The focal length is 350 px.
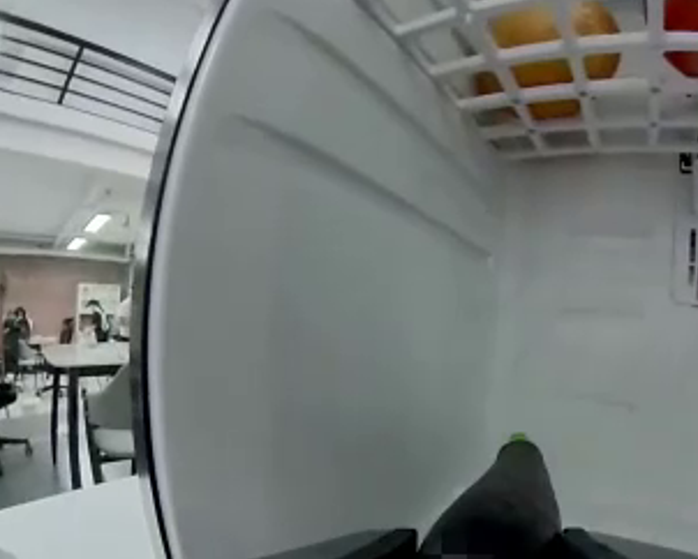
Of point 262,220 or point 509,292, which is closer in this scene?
point 262,220

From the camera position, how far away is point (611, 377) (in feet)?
0.537

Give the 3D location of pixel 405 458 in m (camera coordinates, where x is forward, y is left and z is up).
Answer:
(0.153, -0.023, -0.085)

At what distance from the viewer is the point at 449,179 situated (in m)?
0.183

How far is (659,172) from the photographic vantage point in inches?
6.65

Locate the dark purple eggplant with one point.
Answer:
[507, 500]

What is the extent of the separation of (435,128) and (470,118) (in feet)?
0.135

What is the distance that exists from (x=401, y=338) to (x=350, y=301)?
35mm

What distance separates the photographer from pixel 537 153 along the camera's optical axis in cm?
20.7

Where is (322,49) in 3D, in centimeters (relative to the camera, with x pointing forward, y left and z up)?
(12.4, 1.4, 8.1)

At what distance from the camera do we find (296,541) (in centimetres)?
10.8

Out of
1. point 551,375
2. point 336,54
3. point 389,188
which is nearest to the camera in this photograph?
point 336,54

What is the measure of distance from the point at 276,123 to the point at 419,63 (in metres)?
0.089

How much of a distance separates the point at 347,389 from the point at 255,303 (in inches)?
1.92

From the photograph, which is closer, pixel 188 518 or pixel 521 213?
pixel 188 518

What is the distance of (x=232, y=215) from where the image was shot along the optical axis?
105mm

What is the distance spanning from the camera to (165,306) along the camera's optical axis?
9.2 centimetres

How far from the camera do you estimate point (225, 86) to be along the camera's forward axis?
0.102 meters
